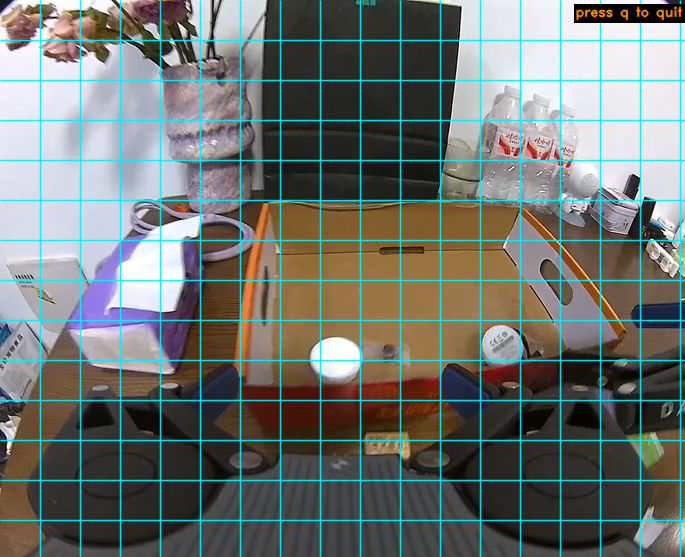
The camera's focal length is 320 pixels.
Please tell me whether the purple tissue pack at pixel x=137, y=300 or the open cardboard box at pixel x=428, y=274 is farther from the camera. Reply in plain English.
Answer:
Looks like the open cardboard box.
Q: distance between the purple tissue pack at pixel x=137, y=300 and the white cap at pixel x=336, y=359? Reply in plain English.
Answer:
Roughly 16.8 centimetres in a straight line.
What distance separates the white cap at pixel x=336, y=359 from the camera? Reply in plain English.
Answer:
25.2 centimetres or so.
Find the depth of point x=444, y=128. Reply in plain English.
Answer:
37.3 centimetres.
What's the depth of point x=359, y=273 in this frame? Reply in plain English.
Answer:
Somewhere near 36.0 centimetres.
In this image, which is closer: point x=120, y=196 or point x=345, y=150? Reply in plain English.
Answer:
Point x=345, y=150 is closer.
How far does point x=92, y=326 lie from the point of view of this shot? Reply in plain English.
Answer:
Point x=92, y=326 sits about 20.4 centimetres away.
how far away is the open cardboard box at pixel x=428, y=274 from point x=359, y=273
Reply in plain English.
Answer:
It comes to 8.1 centimetres.
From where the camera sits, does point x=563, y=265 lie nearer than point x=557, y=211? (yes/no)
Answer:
yes
